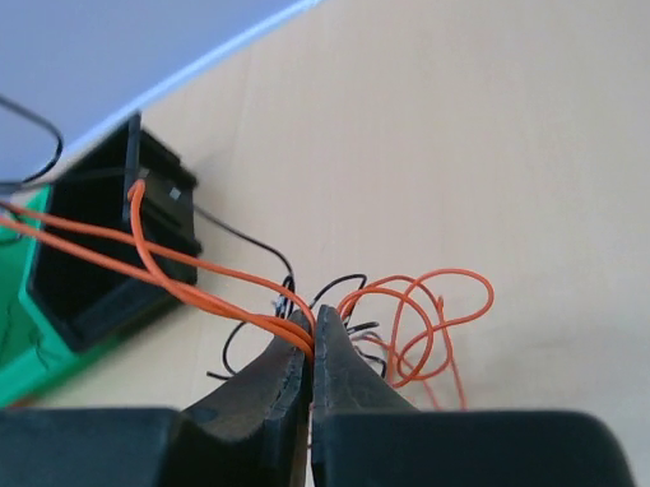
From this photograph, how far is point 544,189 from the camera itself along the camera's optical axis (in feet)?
0.909

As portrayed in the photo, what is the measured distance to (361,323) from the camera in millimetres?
305

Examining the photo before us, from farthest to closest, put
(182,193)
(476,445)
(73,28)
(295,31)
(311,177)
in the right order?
(73,28) → (295,31) → (182,193) → (311,177) → (476,445)

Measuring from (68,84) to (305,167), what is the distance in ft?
1.456

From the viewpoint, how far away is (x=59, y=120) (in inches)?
28.57

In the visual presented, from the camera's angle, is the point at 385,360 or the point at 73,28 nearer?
the point at 385,360

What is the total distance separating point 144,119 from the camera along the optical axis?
65.3 centimetres

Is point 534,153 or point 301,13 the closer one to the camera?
point 534,153

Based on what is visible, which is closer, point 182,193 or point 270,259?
point 270,259

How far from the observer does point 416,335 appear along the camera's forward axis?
279 mm

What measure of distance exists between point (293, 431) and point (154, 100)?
696 mm

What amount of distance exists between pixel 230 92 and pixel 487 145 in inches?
13.01

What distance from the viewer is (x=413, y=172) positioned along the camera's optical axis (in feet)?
1.118

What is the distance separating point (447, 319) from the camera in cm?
27.2

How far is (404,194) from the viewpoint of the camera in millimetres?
336

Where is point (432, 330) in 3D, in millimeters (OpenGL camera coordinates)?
(59, -48, -274)

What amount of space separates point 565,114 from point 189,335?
0.303 m

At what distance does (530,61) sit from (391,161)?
11.0 cm

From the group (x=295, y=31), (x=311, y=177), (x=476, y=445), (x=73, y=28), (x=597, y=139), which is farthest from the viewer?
(x=73, y=28)

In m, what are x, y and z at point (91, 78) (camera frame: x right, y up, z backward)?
(-0.307, 0.216, -0.667)

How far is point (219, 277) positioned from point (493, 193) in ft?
0.726

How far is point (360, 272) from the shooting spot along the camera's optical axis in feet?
1.065

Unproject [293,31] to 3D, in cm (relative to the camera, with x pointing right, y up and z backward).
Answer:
(-3.3, 22.5, -54.0)
